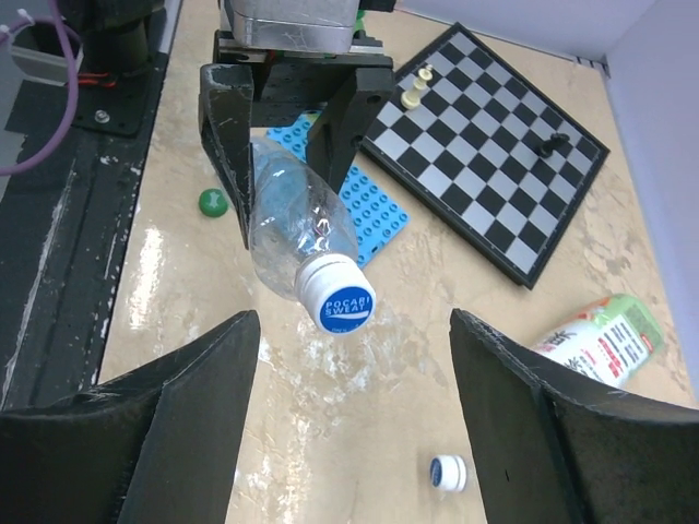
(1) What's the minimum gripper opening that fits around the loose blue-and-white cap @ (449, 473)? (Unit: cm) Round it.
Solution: 3 cm
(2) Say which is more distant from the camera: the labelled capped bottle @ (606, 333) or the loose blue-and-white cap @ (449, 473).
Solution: the labelled capped bottle
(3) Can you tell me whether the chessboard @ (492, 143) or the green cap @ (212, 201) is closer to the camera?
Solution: the green cap
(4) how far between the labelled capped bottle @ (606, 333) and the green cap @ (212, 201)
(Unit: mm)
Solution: 439 mm
